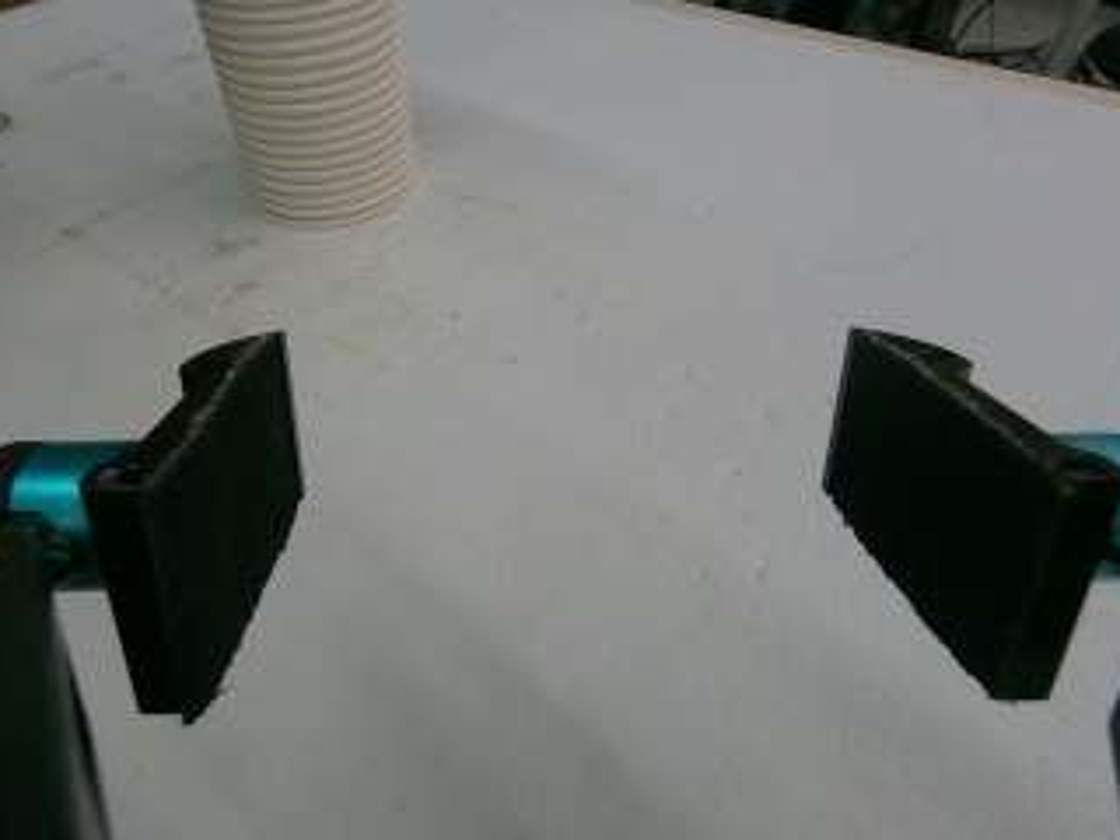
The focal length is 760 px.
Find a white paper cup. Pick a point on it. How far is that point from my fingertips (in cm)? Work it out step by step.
Where the fingertips would meet: pixel (563, 463), depth ≈ 11.2 cm
White paper cup: pixel (306, 57), depth ≈ 26.8 cm
Ahead = object depth − fingertip depth = 26.8 − 11.2 = 15.6 cm
Right of the fingertips ≈ -7.8 cm
Down from the fingertips ≈ -13.4 cm
Total distance = √(ahead² + right² + down²) = √(15.6² + (-7.8)² + (-13.4)²) = 22.0 cm
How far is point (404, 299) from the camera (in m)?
0.28
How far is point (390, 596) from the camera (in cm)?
19.0
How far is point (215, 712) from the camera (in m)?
0.17
